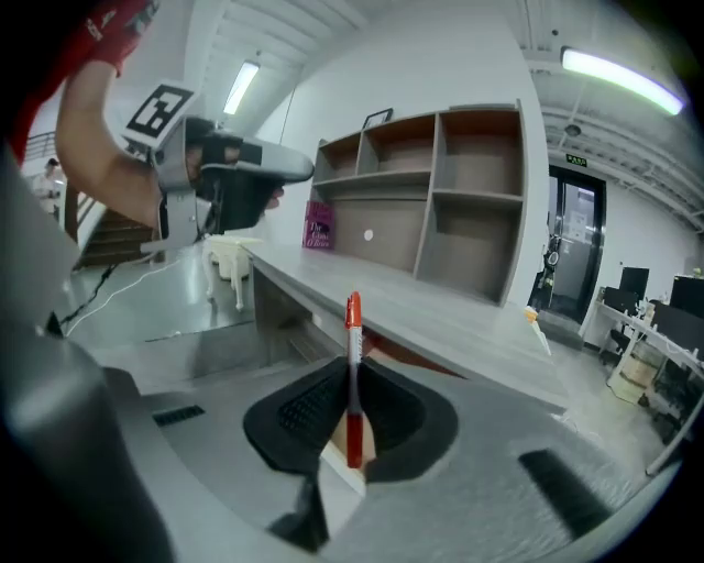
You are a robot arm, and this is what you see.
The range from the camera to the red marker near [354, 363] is 4.2 in.
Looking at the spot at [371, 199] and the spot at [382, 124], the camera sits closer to the spot at [382, 124].
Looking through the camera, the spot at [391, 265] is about 26.9 in away.
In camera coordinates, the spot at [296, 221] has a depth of 48.1 in.
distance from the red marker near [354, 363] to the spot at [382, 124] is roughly 29.2 in
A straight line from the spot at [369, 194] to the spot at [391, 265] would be 13.3 in long.
